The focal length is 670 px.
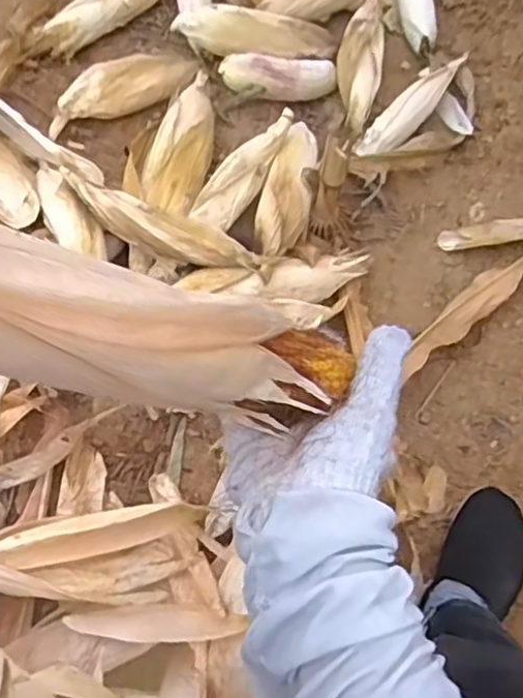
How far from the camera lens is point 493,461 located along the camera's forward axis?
0.854 m

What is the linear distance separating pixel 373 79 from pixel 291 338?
76.2 centimetres

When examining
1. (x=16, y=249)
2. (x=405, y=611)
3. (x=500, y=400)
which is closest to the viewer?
(x=16, y=249)

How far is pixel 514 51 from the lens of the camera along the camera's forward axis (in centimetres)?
107.0

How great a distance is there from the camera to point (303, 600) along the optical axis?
1.059ft

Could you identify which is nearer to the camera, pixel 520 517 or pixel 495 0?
pixel 520 517

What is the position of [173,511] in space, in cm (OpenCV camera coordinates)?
(-10.2, 18.7, 75.7)

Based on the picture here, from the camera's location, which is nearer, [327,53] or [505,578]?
[505,578]

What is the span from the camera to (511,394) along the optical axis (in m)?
0.877

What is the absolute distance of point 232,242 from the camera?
0.858m

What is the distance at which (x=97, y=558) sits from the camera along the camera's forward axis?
29.55 inches

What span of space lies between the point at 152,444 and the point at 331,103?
605 millimetres

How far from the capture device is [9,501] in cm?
79.3

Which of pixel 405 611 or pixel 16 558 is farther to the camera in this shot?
pixel 16 558

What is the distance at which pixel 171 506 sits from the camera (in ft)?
2.473

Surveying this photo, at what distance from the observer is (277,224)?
2.884ft

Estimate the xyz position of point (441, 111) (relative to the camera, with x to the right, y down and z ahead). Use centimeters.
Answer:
(26.8, -35.3, 104.1)

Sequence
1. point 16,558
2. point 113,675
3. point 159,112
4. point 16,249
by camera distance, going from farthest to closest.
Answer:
point 159,112
point 16,558
point 113,675
point 16,249

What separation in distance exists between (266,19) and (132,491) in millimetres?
704

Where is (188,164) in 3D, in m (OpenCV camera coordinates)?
(-0.101, -0.253, 0.937)

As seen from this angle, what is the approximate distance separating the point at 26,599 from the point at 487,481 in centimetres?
58.0

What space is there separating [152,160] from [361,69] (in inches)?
13.17

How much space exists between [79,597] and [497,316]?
640 millimetres
